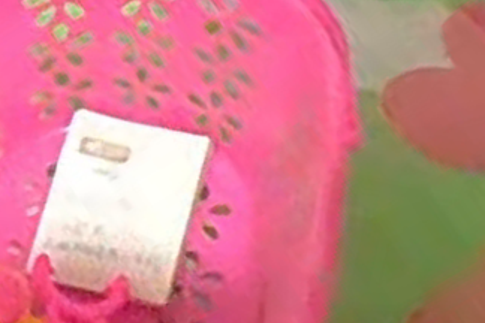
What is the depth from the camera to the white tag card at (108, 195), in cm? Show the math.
Edges: (143, 124), (95, 293)
Real size across the view ≈ 8.9 cm
Size in the image = √((143 − 95)² + (293 − 124)²) = 176 px
Focal length ≈ 1120 px
Distance from the camera = focal length × real size ÷ size in the image = 1120 × 8.9 ÷ 176 = 56.6 cm
